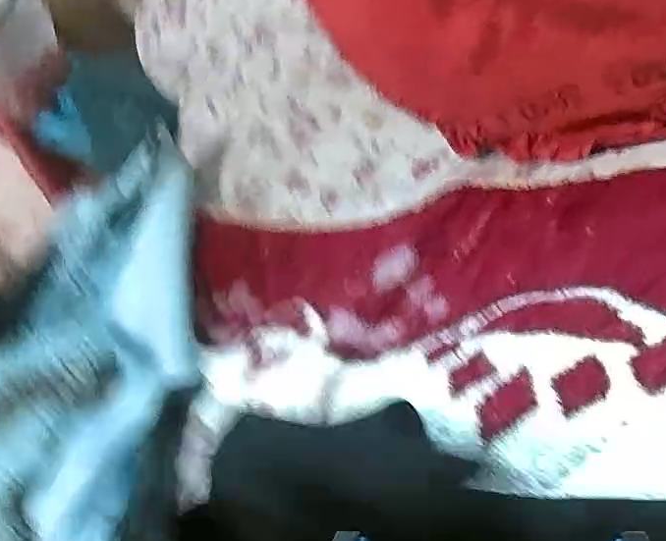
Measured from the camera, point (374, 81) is 45.7 centimeters away.
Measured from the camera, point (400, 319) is 32.7 centimeters away.
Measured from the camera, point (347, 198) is 62.6 centimeters away.
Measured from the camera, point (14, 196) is 144.2 centimeters away.
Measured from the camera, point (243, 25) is 72.2 centimeters away.
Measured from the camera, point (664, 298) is 20.2 centimeters away.
